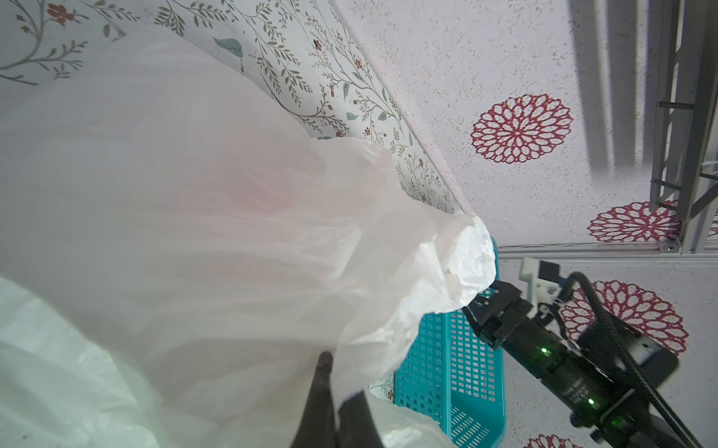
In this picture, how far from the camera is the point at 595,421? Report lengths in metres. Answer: I'd say 0.285 metres.
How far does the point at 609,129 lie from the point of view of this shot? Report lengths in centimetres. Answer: Somewhere near 45.5 centimetres.
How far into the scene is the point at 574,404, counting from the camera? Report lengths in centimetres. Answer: Its depth is about 29.9 centimetres.
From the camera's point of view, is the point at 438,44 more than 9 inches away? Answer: yes
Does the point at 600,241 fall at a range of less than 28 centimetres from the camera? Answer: no
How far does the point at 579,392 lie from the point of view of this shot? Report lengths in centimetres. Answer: Looks like 29.6 centimetres.
